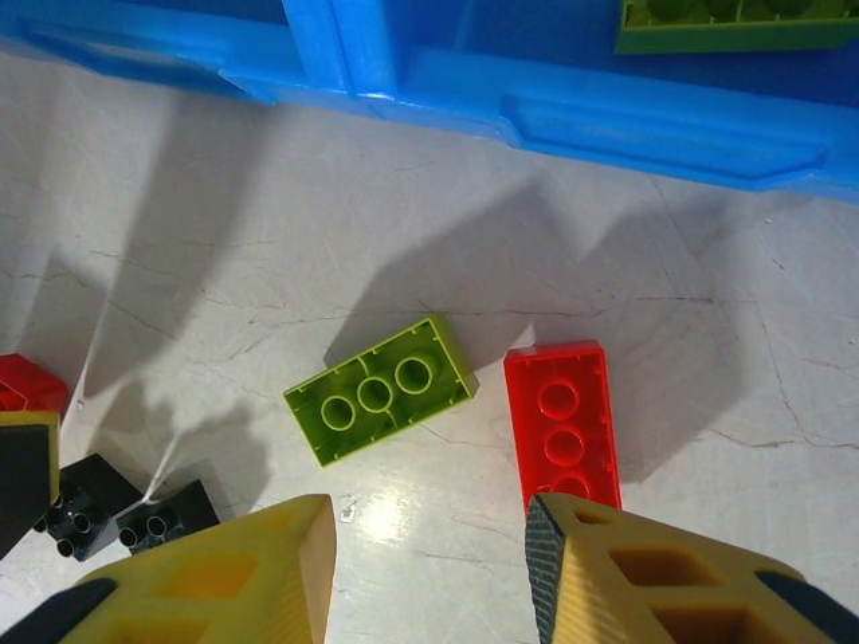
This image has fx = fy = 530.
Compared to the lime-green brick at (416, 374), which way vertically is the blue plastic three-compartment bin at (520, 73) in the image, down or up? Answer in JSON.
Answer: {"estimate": "up"}
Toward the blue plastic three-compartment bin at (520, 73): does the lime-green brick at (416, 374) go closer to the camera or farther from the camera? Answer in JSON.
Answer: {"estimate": "closer"}
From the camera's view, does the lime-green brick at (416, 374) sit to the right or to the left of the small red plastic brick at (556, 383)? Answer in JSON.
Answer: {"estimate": "left"}
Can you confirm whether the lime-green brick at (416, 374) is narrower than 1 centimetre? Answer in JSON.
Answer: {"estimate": false}
